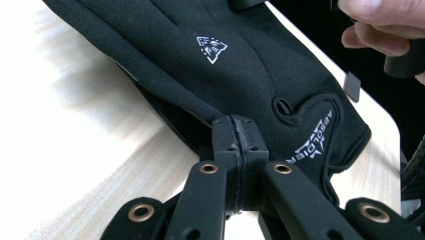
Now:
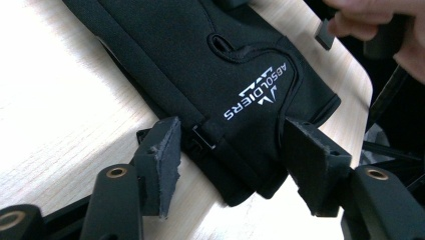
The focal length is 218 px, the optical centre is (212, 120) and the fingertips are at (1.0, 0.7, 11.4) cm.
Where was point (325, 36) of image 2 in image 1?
[352, 89]
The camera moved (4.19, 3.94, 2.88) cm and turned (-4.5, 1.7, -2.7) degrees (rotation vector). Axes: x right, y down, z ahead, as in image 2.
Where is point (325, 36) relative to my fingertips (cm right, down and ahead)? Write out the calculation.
In image 1: (352, 89)
Lens distortion: small
Without the rotation = (352, 89) rotated by (4.5, -1.7, 2.7) degrees = (346, 79)
Shift in y = 79 - 36 = 43 px
Pixels from centre = 79 - 120 = -41 px
Depth = (focal length × move down - pixels from centre × move ahead) / shift = (218 × 3.94 - (-41) × 2.88) / 43 = (858.92 - (-118.08)) / 43 = 977 / 43 = 22.7 cm
Right of the camera = (x - centre x) × depth / focal length = (325 - 212) × 22.7 / 218 = 11.8 cm
Down from the camera = (y - centre y) × depth / focal length = (36 - 120) × 22.7 / 218 = -8.7 cm
Offset = (right, down, depth) - fingertips = (11.8, -8.7, 22.7) - (1.0, 0.7, 11.4) = (10.8, -9.4, 11.3) cm
Is that point where the fingertips would close? no
